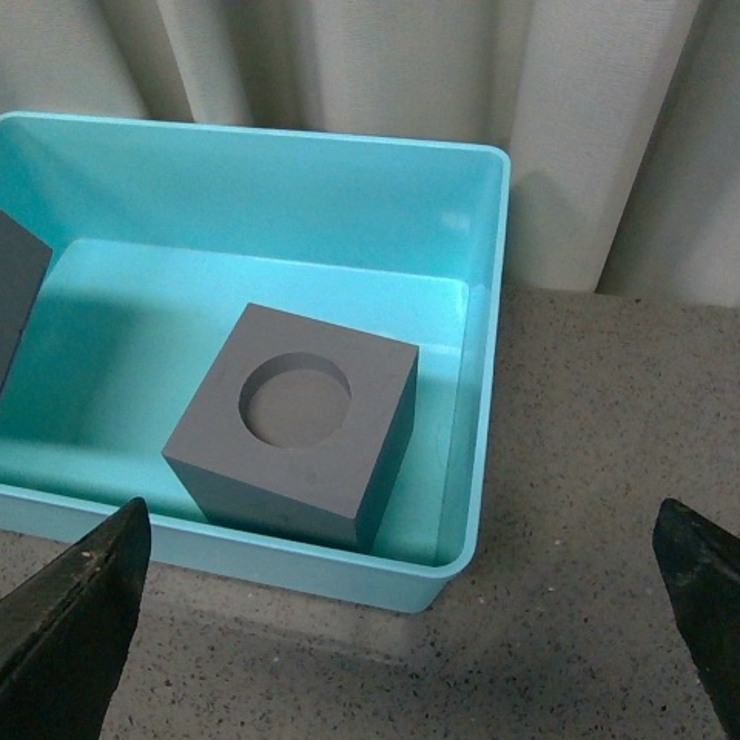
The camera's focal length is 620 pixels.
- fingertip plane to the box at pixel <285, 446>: 14.4 cm
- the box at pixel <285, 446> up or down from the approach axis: down
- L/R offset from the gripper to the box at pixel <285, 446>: left by 3.2 cm
